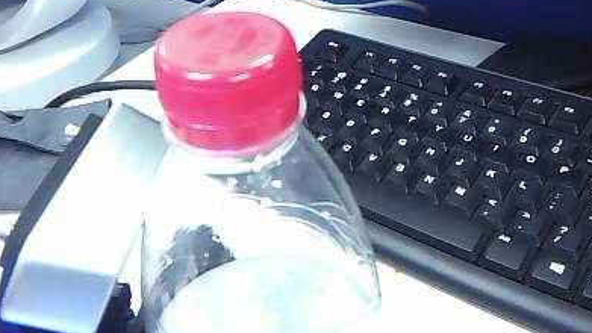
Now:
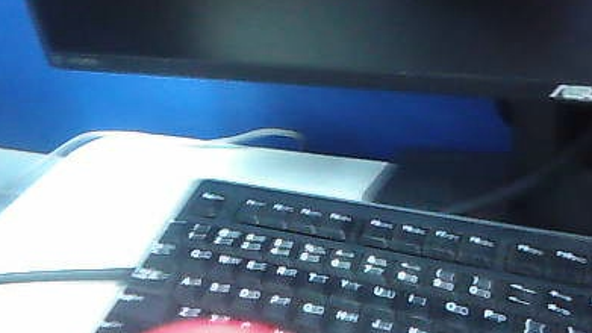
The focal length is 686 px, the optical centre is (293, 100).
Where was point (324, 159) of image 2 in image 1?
[446, 34]
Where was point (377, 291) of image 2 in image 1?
[467, 138]
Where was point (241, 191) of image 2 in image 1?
[361, 43]
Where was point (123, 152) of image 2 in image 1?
[266, 5]
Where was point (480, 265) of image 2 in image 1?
[568, 131]
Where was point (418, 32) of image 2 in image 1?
out of view
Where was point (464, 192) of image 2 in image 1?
[572, 75]
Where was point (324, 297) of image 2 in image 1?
[419, 136]
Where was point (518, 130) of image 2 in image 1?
out of view
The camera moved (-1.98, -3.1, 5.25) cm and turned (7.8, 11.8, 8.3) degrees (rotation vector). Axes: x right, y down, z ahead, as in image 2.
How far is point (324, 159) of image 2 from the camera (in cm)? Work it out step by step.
Same point in image 1: (446, 34)
Lens distortion: small
With the camera's turn undone = (446, 34) rotated by (-7.8, -11.8, -8.3) degrees = (298, 117)
Shift in y = 117 - 159 = -42 px
Pixels from centre = 117 - 100 = 17 px
Depth = (focal length * move down - pixels from centre * move ahead) / shift = (686 * (-3.1) - 17 * 5.25) / (-42) = (-2126.6 - 89.25) / (-42) = -2215.85 / (-42) = 52.8 cm
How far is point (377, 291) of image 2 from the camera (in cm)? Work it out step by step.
Same point in image 1: (467, 138)
Lens distortion: small
With the camera's turn undone = (467, 138) rotated by (-7.8, -11.8, -8.3) degrees = (334, 215)
Shift in y = 215 - 291 = -76 px
Pixels from centre = 215 - 100 = 115 px
Depth = (focal length * move down - pixels from centre * move ahead) / shift = (686 * (-3.1) - 115 * 5.25) / (-76) = (-2126.6 - 603.75) / (-76) = -2730.35 / (-76) = 35.9 cm
